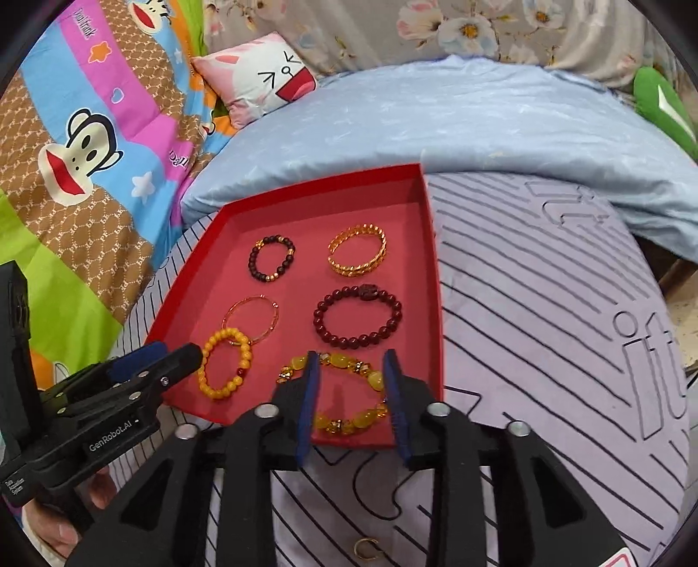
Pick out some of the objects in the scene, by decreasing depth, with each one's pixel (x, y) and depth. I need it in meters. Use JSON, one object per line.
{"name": "red box", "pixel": [216, 276], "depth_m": 0.287}
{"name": "black bead bracelet", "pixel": [285, 264], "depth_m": 0.259}
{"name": "gold bracelet", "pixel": [352, 271], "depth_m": 0.225}
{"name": "yellow bead bracelet", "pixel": [223, 334], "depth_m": 0.222}
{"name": "gold bracelet", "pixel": [361, 421], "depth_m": 0.150}

